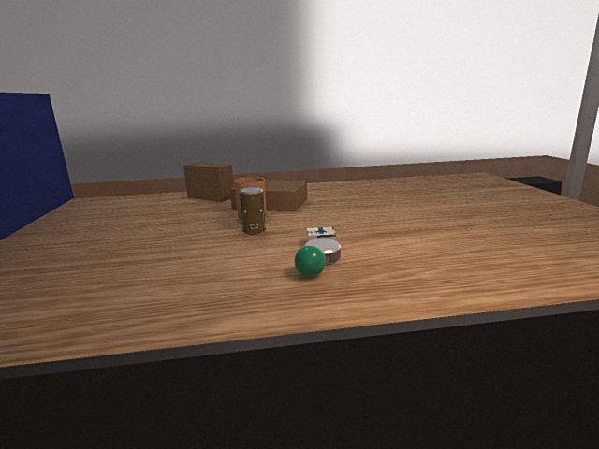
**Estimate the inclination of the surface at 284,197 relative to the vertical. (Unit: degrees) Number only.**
0

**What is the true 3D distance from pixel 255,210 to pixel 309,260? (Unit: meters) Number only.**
0.324

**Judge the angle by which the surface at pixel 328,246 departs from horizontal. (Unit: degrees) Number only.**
2

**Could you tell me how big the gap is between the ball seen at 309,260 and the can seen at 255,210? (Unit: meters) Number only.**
0.265

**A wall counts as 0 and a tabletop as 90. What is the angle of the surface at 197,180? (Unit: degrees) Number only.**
0

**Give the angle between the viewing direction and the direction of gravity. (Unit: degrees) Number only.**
71

